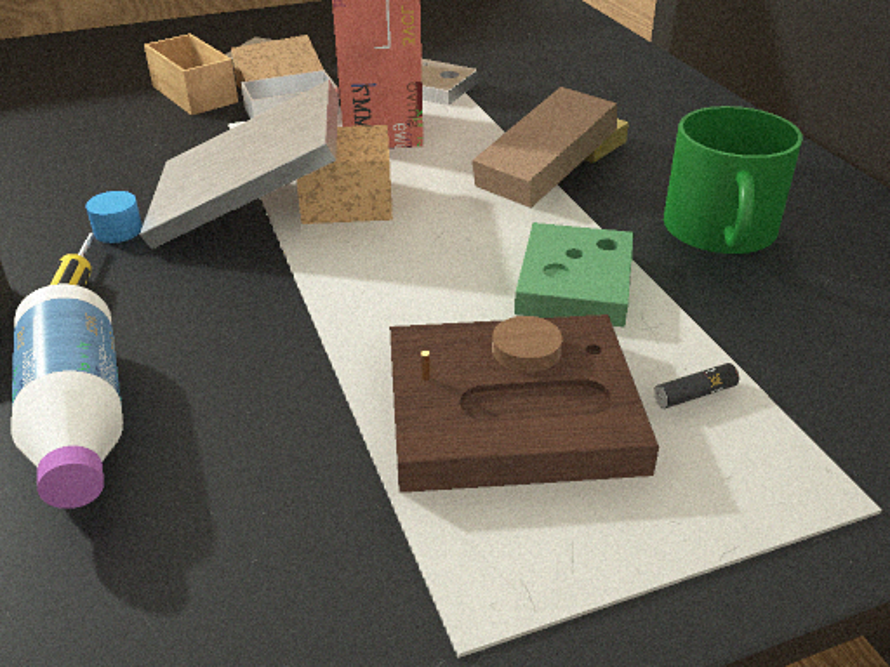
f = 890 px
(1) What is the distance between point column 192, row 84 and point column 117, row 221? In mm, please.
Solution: 232
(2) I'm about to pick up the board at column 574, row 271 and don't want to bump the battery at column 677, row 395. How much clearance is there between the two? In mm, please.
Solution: 65
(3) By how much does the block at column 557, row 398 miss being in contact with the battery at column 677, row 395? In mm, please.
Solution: 16
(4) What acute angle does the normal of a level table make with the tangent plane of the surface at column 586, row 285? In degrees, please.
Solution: 90
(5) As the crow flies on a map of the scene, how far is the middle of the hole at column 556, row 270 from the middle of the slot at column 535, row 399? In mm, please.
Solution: 135
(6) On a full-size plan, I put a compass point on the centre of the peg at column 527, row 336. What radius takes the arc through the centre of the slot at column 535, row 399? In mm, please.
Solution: 43
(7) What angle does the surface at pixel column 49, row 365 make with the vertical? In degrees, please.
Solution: 85
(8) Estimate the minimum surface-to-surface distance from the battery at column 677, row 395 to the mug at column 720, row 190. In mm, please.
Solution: 114
